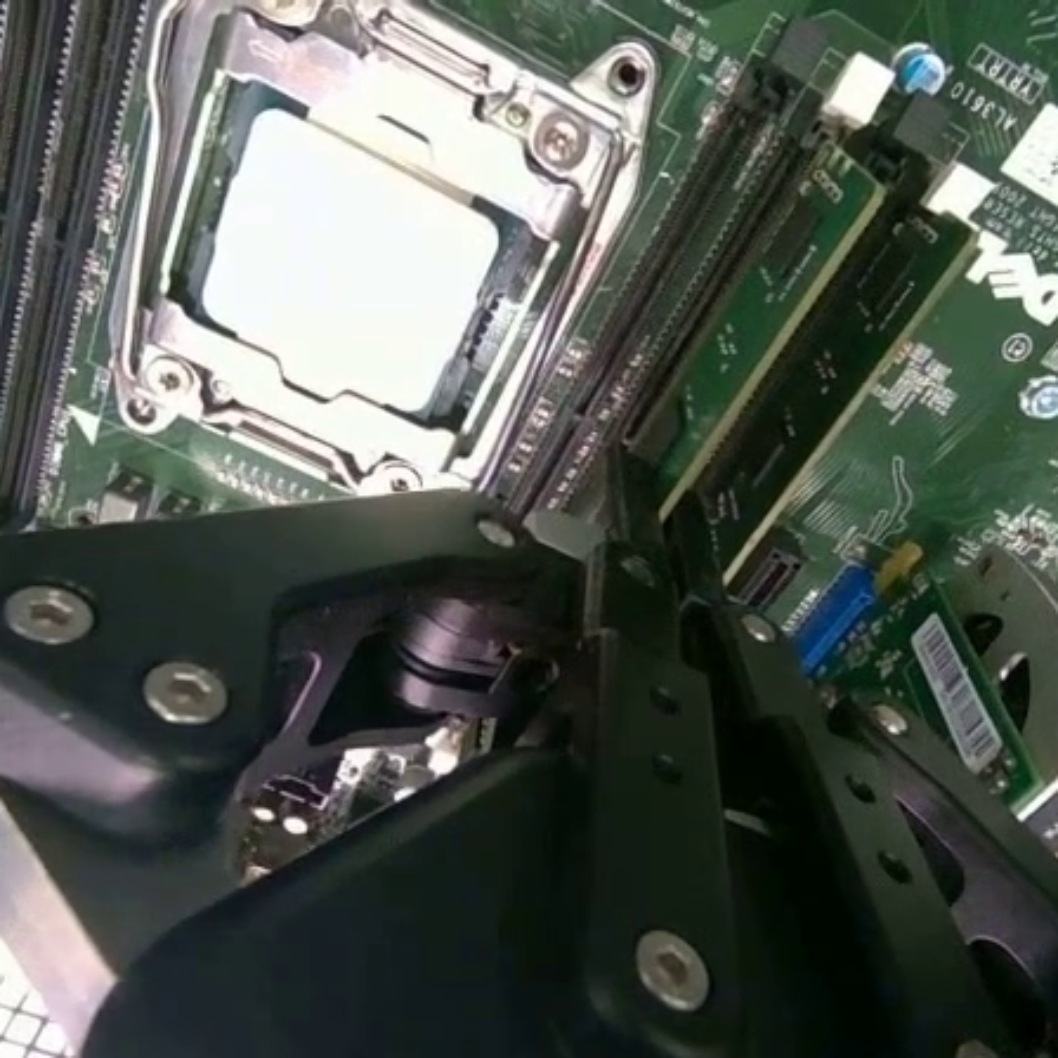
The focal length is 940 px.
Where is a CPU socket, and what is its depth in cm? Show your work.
Location: (388, 206)
Edges: (148, 205), (592, 284)
Apparent span = sqrt((592 - 148)**2 + (284 - 205)**2) = 451 px
Physical span ~ 7.7 cm
Distance = focal length * physical span / apparent span = 940 * 7.7 / 451 = 16.0 cm
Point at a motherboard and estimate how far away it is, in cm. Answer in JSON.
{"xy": [938, 284], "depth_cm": 13.0}
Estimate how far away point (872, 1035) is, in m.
0.07
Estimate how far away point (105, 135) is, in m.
0.15
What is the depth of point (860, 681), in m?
0.17
